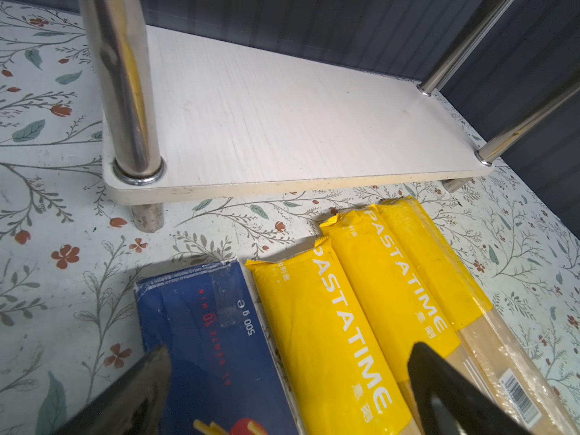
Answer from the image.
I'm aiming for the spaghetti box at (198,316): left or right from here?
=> left
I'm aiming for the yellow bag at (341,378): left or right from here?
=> right
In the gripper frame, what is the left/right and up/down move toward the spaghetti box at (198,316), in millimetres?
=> 56 to the left, 34 down
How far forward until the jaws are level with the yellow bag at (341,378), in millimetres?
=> 47
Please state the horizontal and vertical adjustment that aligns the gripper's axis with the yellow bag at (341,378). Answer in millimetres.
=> 39 to the right, 88 down
